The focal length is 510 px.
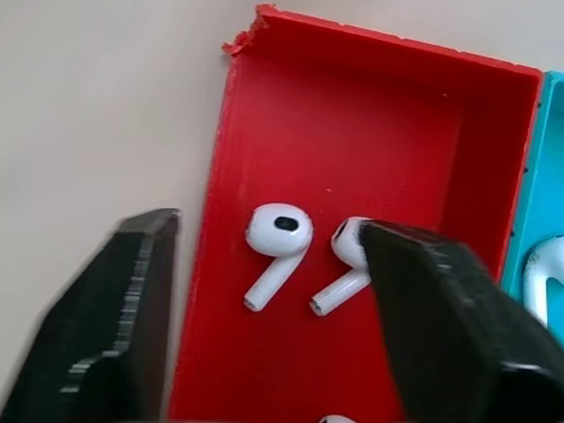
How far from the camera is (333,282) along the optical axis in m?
0.154

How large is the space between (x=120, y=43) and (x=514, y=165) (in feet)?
0.364

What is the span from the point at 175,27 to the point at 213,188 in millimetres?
48

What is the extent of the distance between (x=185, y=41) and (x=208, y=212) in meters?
0.050

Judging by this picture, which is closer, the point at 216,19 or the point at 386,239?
the point at 386,239

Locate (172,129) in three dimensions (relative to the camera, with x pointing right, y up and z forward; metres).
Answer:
(-0.032, 0.024, 0.144)

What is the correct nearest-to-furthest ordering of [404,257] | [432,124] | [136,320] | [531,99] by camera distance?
1. [136,320]
2. [404,257]
3. [531,99]
4. [432,124]

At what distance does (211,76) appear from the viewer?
145 millimetres

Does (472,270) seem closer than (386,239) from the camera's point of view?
Yes

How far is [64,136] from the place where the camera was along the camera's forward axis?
0.455 ft

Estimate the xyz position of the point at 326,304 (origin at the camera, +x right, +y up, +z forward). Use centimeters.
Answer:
(1.3, -2.7, 14.9)

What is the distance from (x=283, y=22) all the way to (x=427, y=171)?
66mm

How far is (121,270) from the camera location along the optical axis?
0.071 metres

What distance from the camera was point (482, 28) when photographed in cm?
16.0

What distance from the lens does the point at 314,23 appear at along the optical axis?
11.6cm

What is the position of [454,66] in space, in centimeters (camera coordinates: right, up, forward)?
(4.2, 3.6, 12.8)

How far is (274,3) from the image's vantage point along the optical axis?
14.7cm

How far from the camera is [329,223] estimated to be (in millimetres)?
153

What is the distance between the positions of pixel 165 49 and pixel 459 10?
91mm

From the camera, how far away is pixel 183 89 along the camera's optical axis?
0.471 feet

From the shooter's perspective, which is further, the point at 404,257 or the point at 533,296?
the point at 533,296

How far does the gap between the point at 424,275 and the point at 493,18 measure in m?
0.117

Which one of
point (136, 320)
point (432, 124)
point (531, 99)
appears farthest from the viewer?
point (432, 124)
